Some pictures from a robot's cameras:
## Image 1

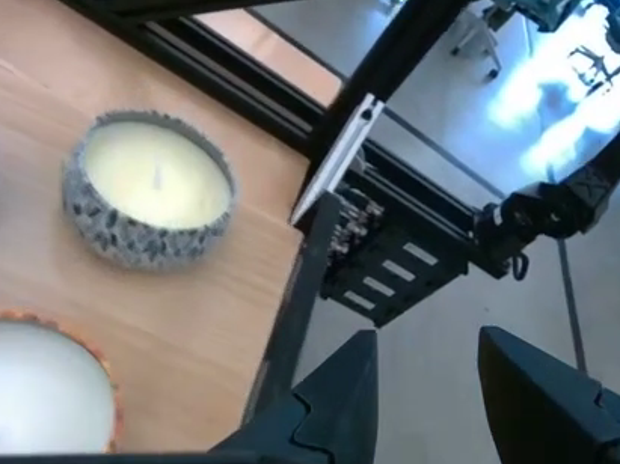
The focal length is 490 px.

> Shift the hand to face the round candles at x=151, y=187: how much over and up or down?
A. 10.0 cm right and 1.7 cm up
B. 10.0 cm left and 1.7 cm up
B
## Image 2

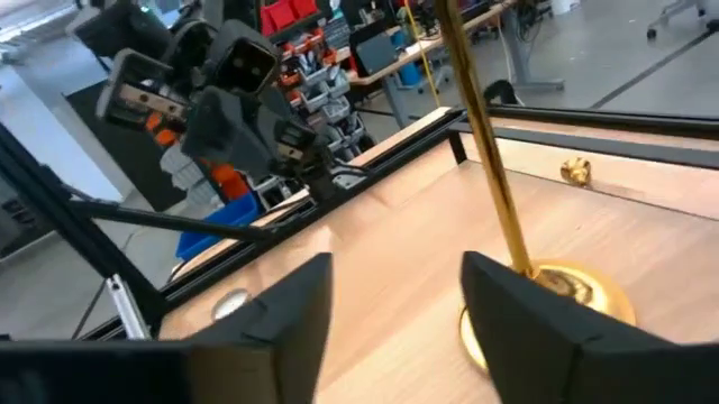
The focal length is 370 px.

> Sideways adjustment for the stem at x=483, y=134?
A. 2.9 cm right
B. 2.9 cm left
A
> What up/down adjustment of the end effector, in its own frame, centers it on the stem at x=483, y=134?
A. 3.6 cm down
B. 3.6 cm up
B
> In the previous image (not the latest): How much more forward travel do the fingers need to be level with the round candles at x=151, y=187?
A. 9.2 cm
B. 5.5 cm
A
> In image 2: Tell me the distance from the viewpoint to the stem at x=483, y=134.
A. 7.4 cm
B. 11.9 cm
B
